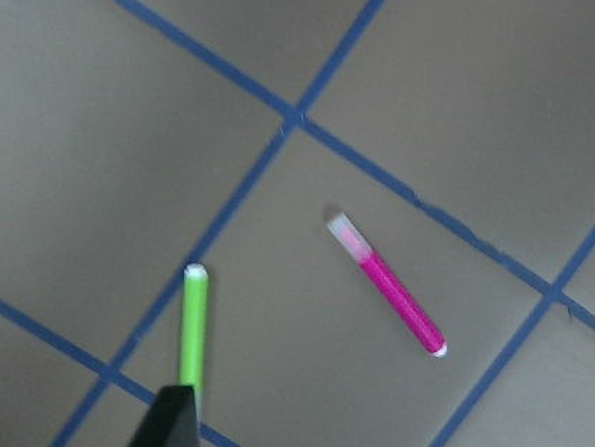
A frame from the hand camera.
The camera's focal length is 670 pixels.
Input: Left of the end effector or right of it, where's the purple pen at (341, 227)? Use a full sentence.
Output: Relative to the end effector, the purple pen at (341, 227) falls on the left.
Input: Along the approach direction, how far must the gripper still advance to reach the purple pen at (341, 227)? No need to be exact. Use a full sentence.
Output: The axial distance from the jaws to the purple pen at (341, 227) is 0.32m.
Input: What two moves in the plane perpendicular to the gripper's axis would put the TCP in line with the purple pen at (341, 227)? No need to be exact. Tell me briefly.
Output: Move the gripper 0.02m to the left and 0.03m down.
